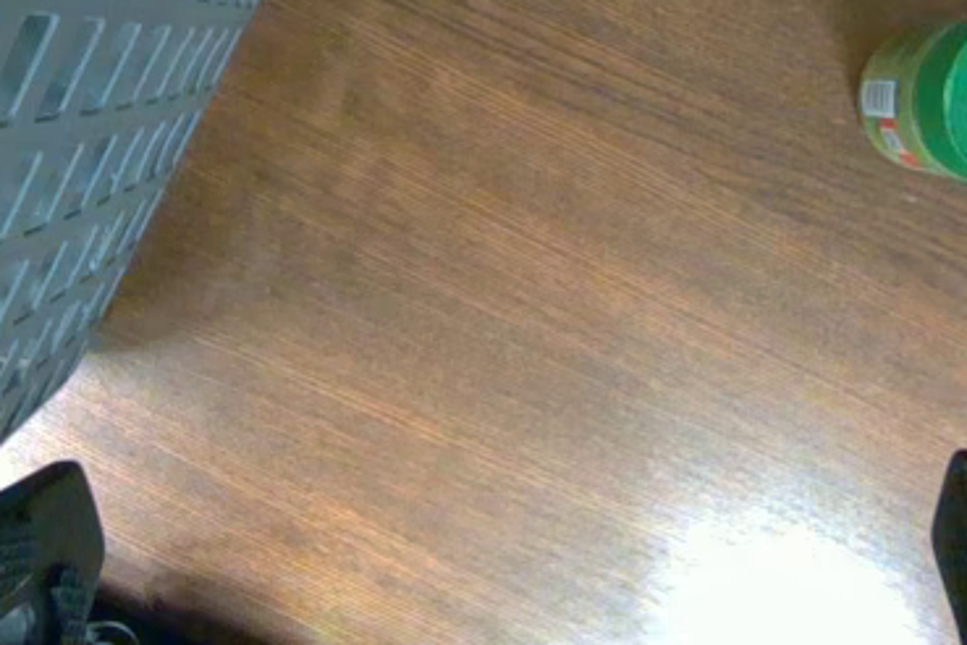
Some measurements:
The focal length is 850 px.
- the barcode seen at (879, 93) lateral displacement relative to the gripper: right 150 mm
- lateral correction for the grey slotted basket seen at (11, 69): left 110 mm
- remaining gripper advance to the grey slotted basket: 105 mm
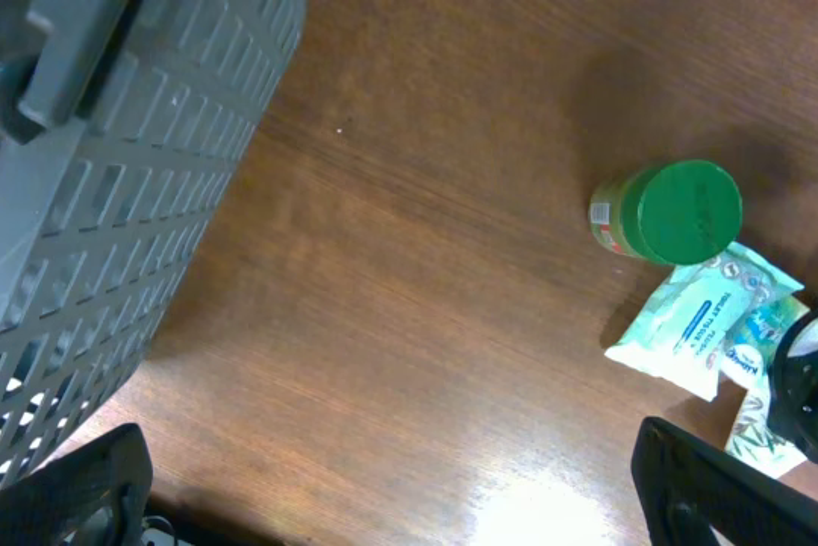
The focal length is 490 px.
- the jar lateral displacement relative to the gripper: right 167 mm
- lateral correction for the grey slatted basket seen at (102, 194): left 109 mm
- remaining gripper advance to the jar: 220 mm
